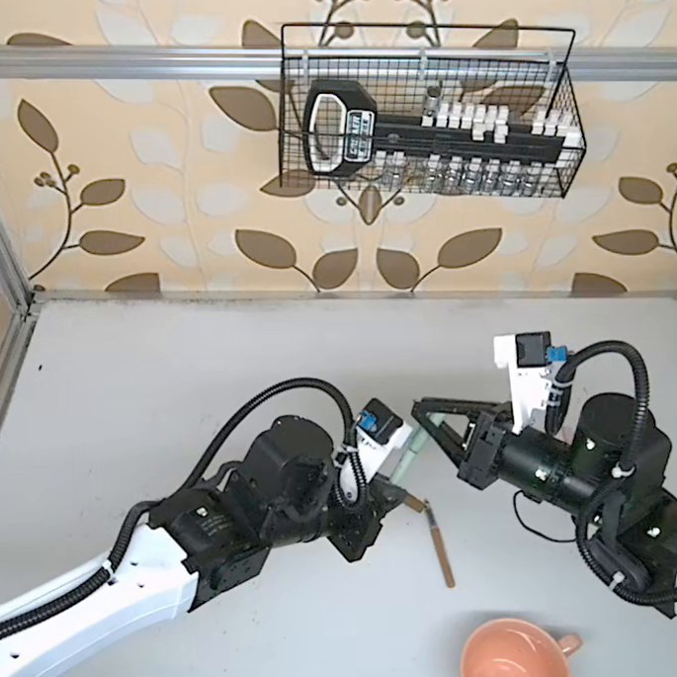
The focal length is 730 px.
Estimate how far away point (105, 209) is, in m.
1.128
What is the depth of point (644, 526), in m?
0.600
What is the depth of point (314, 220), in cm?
114.1
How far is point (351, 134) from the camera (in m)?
0.851
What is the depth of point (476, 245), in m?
1.181
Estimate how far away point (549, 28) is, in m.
0.907
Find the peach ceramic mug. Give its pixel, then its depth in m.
(520, 672), 0.832 m
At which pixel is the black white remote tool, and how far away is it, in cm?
(343, 129), 84.4 cm
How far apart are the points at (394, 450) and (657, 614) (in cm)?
25.3
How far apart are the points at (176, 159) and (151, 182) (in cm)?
6.4
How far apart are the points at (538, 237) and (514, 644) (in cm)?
64.3
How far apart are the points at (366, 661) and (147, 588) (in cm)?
42.2
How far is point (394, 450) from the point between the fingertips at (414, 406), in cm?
7.0
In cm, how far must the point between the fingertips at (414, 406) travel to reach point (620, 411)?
20.6
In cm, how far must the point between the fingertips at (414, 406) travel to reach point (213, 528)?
25.4
